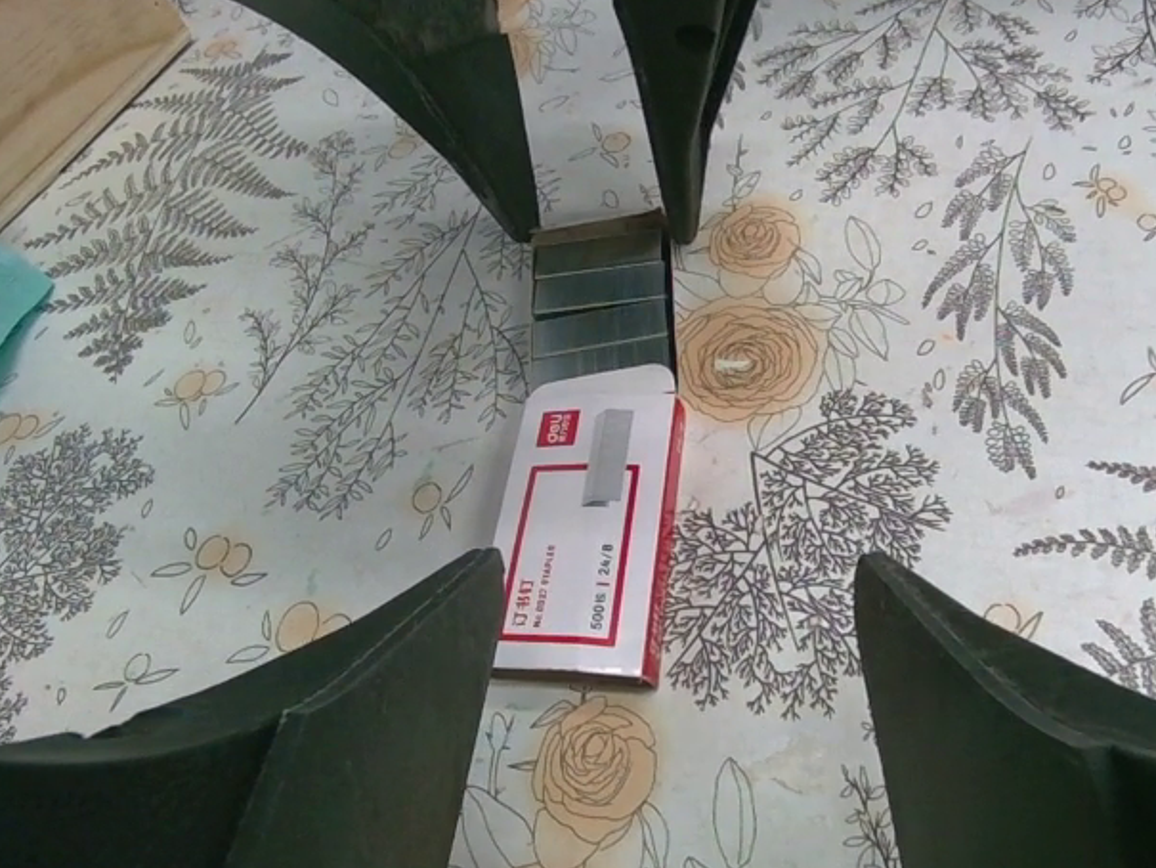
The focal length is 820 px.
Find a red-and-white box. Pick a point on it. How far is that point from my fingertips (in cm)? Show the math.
Where the fingertips would meet: pixel (681, 565), depth ≈ 14.9 cm
Red-and-white box: pixel (591, 492), depth ≈ 18.7 cm
Forward = object depth − fingertip depth = 18.7 − 14.9 = 3.8 cm
Right of the fingertips ≈ -2.1 cm
Down from the fingertips ≈ -1.2 cm
Straight-line distance = √(forward² + right² + down²) = √(3.8² + (-2.1)² + (-1.2)²) = 4.5 cm
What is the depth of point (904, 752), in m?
0.116
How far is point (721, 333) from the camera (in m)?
0.219
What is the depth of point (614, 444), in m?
0.193
